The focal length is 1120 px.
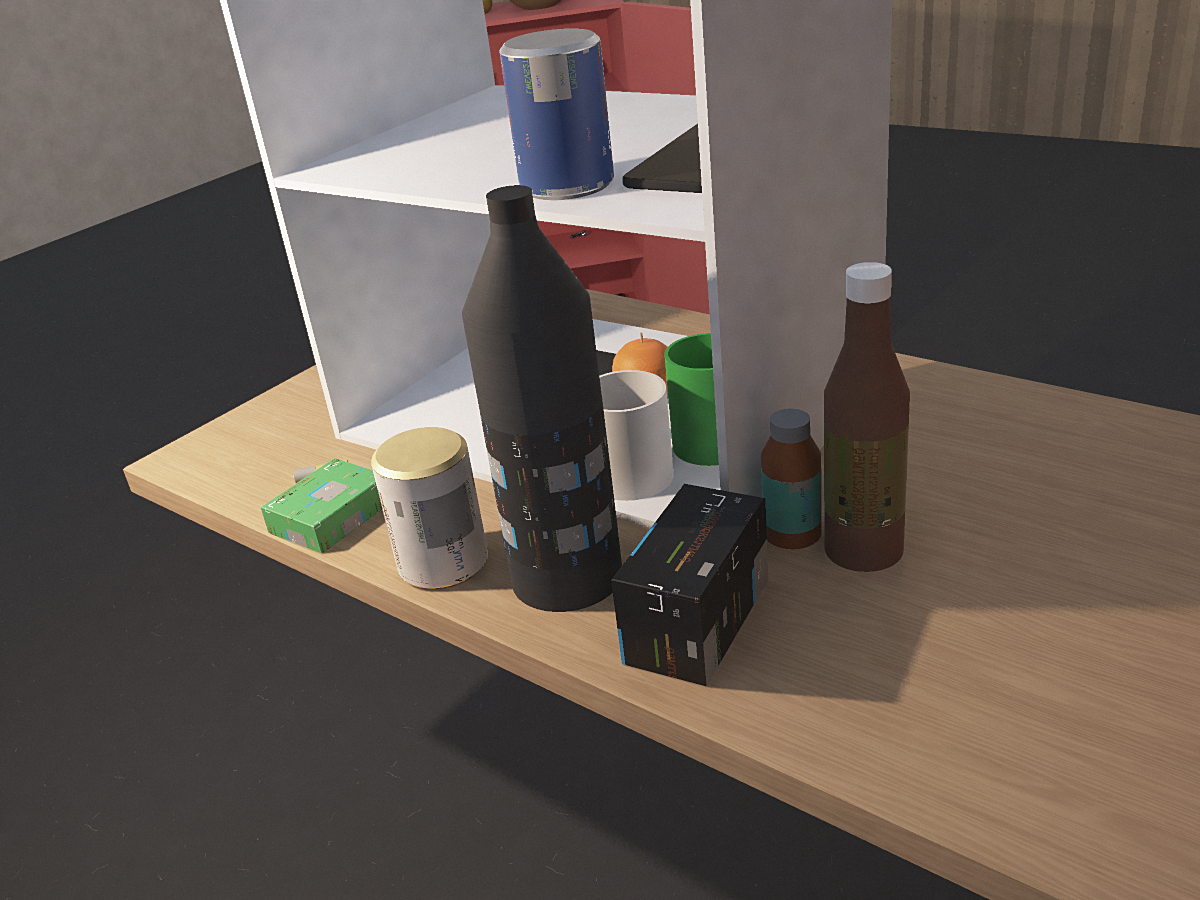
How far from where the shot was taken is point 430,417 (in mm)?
1119

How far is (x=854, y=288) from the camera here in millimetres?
753

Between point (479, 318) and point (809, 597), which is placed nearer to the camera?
point (479, 318)

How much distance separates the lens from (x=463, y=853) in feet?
4.673

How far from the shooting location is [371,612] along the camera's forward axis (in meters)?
1.868

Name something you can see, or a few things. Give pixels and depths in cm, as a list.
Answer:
- bottle [791, 481]: 85.1 cm

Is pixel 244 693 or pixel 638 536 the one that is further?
pixel 244 693

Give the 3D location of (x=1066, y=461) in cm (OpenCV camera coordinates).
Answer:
(39.3, 1.0, 94.7)

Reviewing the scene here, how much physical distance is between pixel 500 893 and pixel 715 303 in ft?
2.924

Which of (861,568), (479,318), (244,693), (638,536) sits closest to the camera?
(479,318)

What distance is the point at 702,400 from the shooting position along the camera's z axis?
95.4 cm

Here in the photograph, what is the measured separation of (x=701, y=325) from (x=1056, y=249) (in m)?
1.937

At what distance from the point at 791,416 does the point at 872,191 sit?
0.255 m

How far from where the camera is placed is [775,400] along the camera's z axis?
0.898 meters

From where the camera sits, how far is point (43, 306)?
10.717ft

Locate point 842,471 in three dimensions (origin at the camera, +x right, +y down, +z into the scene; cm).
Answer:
(17.5, 1.6, 81.3)

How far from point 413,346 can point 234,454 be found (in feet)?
0.691

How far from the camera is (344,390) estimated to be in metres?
1.104
